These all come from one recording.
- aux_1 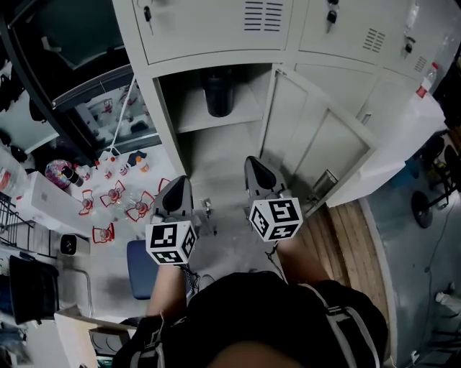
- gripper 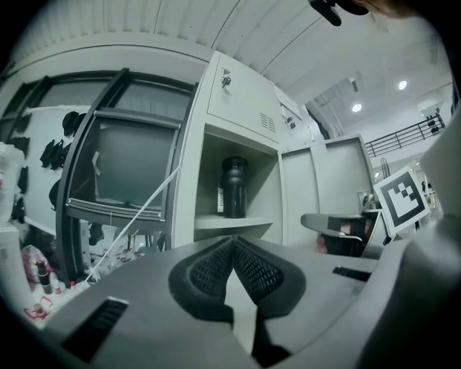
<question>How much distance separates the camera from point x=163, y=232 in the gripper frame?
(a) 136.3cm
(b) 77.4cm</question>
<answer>b</answer>
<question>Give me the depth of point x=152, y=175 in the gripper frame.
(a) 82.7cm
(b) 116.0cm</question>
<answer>a</answer>
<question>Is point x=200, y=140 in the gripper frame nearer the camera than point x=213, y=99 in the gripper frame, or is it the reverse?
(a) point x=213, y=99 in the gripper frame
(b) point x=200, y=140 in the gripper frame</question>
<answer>b</answer>
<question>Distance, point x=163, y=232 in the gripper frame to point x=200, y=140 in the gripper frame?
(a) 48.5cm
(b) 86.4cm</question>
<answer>b</answer>
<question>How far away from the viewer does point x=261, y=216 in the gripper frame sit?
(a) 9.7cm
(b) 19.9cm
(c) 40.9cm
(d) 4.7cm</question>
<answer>c</answer>
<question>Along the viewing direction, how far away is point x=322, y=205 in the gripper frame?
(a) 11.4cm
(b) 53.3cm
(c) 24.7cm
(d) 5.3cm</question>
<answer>c</answer>
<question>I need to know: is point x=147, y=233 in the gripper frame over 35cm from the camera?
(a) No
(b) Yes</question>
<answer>b</answer>
